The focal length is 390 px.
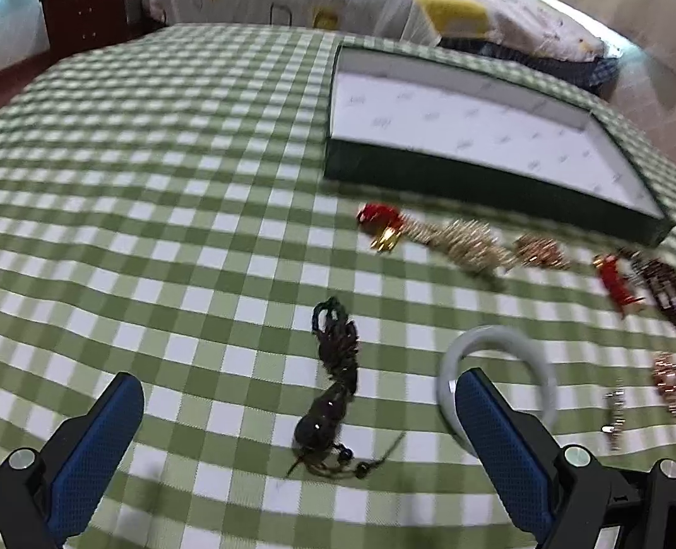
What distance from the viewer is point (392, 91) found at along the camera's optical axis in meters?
0.375

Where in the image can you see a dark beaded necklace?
[333, 389]

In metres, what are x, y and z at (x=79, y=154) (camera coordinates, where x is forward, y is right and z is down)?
(0.257, -0.212, -0.100)

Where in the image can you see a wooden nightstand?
(83, 12)

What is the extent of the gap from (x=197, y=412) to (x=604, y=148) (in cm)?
48.9

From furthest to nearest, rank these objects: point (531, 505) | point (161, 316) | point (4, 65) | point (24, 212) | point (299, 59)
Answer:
point (4, 65), point (299, 59), point (24, 212), point (161, 316), point (531, 505)

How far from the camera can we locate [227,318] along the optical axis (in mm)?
186

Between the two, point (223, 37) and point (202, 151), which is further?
point (223, 37)

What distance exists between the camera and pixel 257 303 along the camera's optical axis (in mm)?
195

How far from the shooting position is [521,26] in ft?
2.489

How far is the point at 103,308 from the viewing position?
6.95 inches

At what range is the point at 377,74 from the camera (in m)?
0.389

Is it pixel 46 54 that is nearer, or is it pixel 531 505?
pixel 531 505

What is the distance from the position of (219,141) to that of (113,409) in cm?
24.3

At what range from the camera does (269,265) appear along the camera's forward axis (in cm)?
21.1

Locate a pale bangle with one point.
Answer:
(500, 343)

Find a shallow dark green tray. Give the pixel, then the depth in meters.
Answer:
[484, 174], 0.246 meters

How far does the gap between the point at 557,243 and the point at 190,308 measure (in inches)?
10.10

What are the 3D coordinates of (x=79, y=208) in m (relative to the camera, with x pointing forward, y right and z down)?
(0.219, -0.175, -0.045)

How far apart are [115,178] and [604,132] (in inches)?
20.28

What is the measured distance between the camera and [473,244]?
220 millimetres
